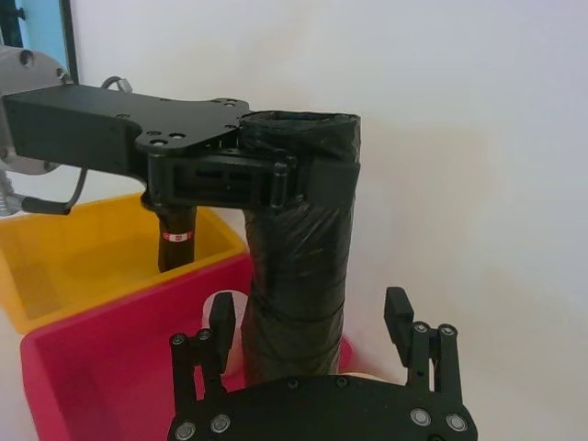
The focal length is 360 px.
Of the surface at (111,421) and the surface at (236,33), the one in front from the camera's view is the surface at (111,421).
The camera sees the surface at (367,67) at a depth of 28.4 centimetres.
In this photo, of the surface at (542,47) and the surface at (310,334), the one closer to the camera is the surface at (310,334).
